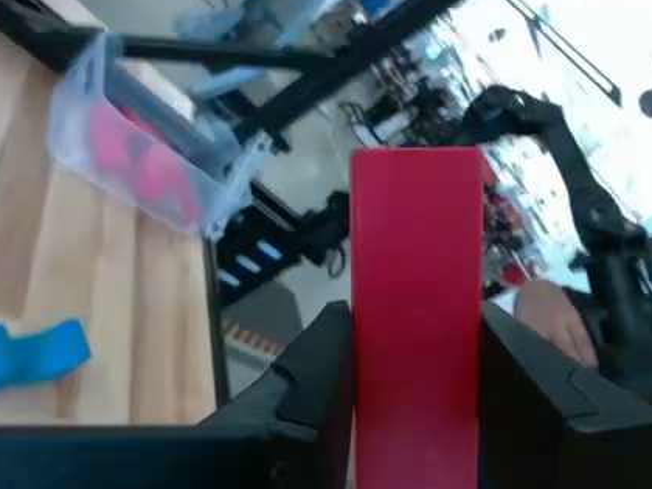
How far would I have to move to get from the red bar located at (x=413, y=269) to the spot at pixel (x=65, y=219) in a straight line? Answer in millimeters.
~421 millimetres

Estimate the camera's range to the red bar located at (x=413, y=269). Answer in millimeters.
Roughly 91 millimetres from the viewpoint.

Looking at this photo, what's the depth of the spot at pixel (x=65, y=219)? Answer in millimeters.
The depth is 440 millimetres.

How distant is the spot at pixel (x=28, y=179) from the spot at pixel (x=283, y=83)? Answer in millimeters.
Approximately 304 millimetres.

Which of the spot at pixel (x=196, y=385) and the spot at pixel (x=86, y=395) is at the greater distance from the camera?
The spot at pixel (x=196, y=385) is farther.

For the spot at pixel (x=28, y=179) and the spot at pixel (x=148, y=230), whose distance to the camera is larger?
the spot at pixel (x=148, y=230)

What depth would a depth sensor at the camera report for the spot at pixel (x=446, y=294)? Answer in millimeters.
Roughly 91 millimetres.

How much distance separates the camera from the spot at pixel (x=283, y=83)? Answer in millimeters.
It's about 618 millimetres away.

